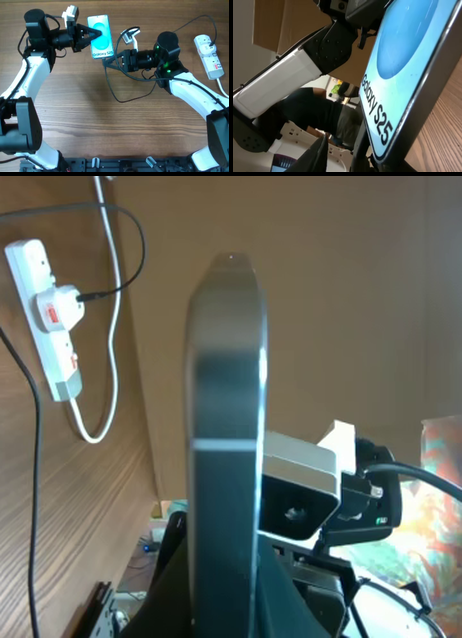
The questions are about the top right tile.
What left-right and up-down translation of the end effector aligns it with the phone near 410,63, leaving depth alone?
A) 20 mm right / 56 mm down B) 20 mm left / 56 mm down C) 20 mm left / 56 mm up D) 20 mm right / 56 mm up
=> D)
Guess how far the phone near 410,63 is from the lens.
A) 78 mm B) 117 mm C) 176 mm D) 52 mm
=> D)
